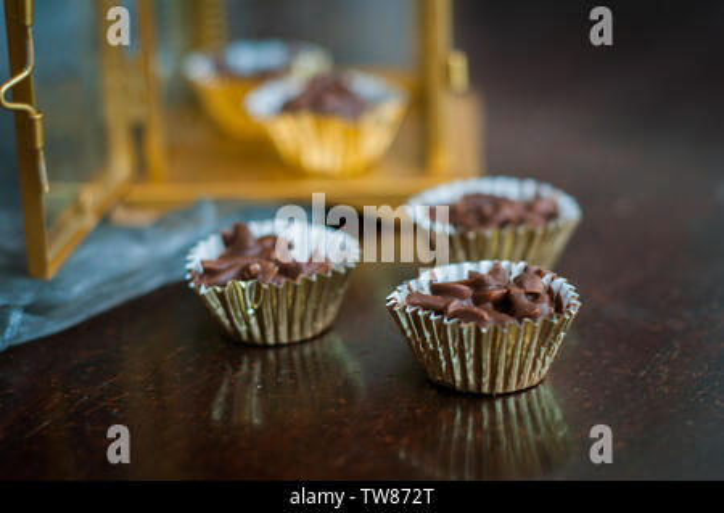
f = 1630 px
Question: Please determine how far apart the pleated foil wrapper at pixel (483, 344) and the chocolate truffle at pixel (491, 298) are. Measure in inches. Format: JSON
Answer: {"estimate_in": 0.6}

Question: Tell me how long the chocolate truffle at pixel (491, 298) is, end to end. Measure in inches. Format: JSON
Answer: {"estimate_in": 1.4}

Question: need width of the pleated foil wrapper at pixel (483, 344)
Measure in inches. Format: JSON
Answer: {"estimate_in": 1.5}

